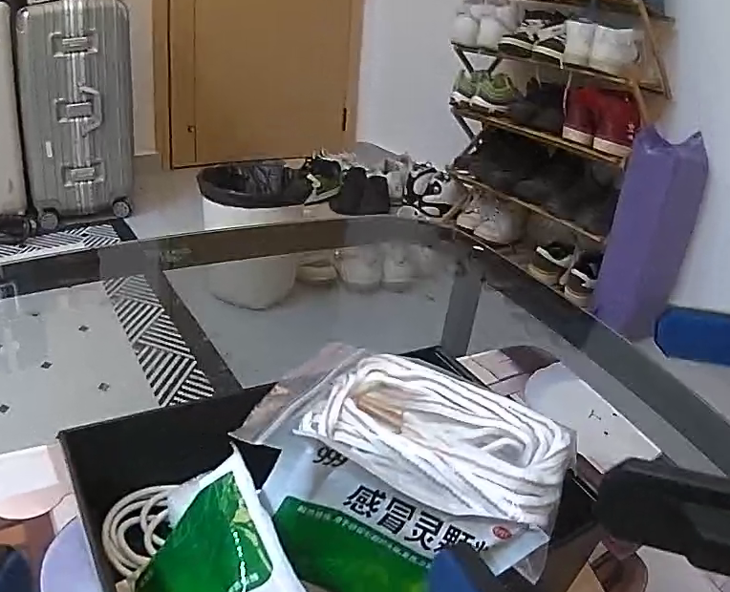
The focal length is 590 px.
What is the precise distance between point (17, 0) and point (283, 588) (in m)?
1.889

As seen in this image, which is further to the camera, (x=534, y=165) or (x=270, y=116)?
(x=270, y=116)

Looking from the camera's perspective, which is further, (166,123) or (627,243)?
(166,123)

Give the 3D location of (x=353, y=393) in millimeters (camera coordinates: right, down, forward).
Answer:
(-4, 36, 217)

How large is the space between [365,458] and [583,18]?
5.125ft

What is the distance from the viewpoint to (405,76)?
2400 millimetres

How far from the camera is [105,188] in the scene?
1712 millimetres

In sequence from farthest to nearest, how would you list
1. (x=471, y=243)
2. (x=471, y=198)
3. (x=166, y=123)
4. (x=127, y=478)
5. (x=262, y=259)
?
(x=166, y=123) > (x=471, y=198) > (x=471, y=243) > (x=262, y=259) > (x=127, y=478)

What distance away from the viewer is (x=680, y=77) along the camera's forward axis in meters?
1.397

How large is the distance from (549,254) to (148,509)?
162.7 centimetres

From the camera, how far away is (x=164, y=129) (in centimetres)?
223.7

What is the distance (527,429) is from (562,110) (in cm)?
157.2

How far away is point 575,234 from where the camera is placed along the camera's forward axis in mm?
1643

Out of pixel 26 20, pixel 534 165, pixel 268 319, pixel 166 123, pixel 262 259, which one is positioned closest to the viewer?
pixel 268 319

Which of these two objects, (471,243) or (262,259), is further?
(471,243)

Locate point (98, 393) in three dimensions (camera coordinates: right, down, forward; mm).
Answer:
(-163, 58, 331)

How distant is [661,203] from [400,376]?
131.8cm

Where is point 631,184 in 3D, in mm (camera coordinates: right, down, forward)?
(671, -292, 1346)

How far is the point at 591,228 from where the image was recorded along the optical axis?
150.8cm

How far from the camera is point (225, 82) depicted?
7.537ft

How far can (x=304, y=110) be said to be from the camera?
2.550 metres

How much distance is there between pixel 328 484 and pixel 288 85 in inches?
99.22

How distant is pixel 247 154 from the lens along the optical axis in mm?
2501
